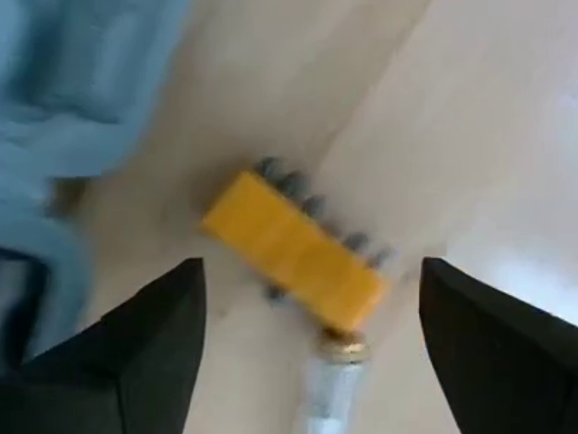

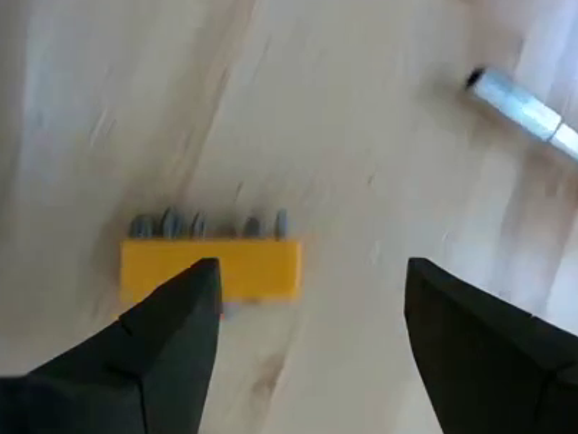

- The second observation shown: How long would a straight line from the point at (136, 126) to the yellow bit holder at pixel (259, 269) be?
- distance from the point at (136, 126) to the yellow bit holder at pixel (259, 269) is roughly 5 cm
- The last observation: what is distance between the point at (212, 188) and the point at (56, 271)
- The point at (212, 188) and the point at (56, 271) are 5 cm apart.
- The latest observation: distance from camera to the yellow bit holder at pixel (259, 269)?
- From the lens, the yellow bit holder at pixel (259, 269) is about 13 cm away.
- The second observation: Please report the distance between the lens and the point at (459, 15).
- Looking through the camera, the point at (459, 15) is about 15 cm away.
